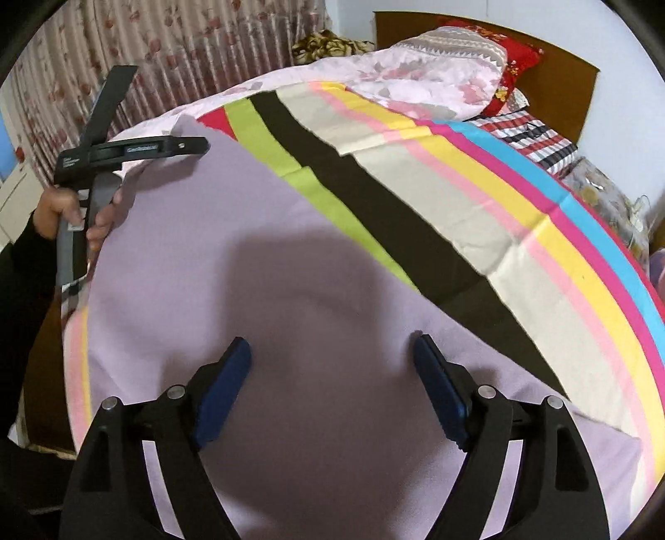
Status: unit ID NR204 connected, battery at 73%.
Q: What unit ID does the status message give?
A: NR204
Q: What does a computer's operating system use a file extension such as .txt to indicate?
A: The type of file
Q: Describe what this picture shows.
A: A wrist or hand-held gripper camera looks over a plain lilac cloth on a bed with a colourful striped cover, while a hand at the left holds another dark gripper near the cloth and pillows lie by a wooden headboard.
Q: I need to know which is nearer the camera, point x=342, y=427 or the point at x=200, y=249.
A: Point x=342, y=427 is nearer.
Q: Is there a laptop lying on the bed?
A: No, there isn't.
